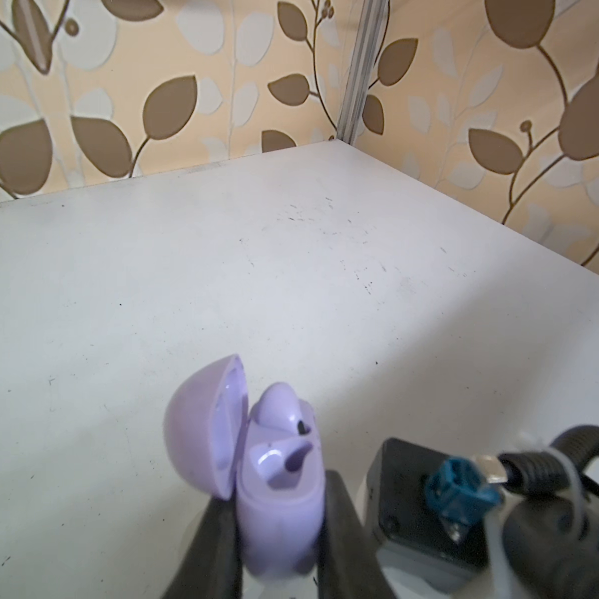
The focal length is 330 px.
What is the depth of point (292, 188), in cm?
57.8
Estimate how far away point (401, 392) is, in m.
0.31
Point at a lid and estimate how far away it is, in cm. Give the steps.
Location: (206, 413)
Edge pixels: (164, 415), (243, 429)
Apparent size = √((243 - 164)² + (429 - 415)²) = 80 px
True size ≈ 2.1 cm
Distance = focal length · true size / apparent size = 330 · 2.1 / 80 = 8.7 cm
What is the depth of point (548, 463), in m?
0.09
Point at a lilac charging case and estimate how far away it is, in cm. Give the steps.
Location: (253, 456)
Edge pixels: (196, 372), (316, 539)
Apparent size = √((316 - 196)² + (539 - 372)²) = 206 px
True size ≈ 4.8 cm
Distance = focal length · true size / apparent size = 330 · 4.8 / 206 = 7.7 cm
